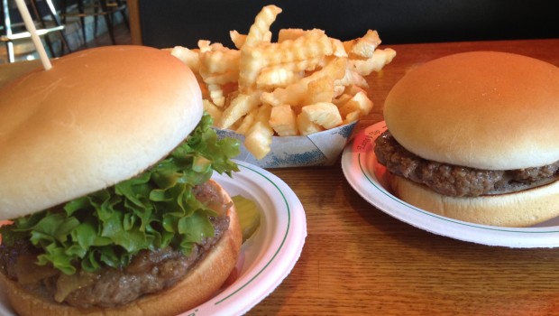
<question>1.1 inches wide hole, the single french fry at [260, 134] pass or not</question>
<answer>Yes</answer>
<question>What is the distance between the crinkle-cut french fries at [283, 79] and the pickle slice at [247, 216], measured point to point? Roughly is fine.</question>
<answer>4 inches</answer>
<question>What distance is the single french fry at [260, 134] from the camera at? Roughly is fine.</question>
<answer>18 inches</answer>
